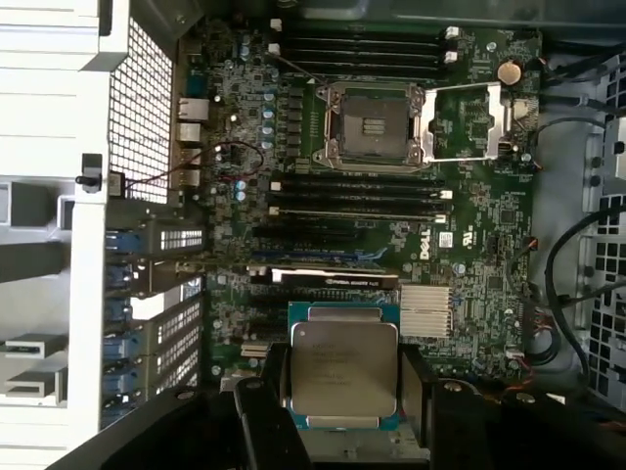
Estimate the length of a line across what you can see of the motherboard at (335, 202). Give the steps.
Real size ≈ 29.4 cm
Endpoints: (197, 202), (531, 202)
Size in the image = 531 − 197 = 334 px
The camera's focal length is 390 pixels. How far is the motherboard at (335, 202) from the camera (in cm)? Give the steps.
Distance = focal length × real size / size in the image = 390 × 29.4 / 334 = 34.3 cm
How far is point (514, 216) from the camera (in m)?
0.339
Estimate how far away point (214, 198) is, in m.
0.339
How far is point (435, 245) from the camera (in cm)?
34.0
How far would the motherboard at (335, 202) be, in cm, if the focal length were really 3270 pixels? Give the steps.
Distance = focal length × real size / size in the image = 3270 × 29.4 / 334 = 287.8 cm
